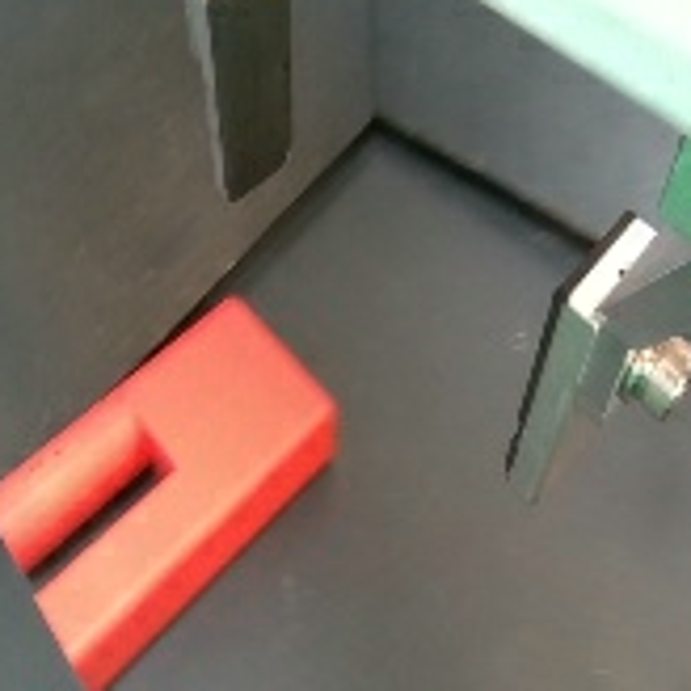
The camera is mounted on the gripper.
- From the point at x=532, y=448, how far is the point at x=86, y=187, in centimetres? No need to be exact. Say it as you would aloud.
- Eighteen centimetres
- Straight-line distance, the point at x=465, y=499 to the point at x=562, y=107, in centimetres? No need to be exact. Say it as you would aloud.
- Fifteen centimetres
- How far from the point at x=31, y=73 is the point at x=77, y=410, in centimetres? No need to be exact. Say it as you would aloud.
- Nine centimetres
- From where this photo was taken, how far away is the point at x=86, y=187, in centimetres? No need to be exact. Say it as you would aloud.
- Twenty-five centimetres
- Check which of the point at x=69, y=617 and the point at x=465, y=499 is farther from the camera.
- The point at x=465, y=499
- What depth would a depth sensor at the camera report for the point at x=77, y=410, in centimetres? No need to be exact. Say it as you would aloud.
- Twenty-four centimetres
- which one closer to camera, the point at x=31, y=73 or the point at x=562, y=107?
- The point at x=31, y=73
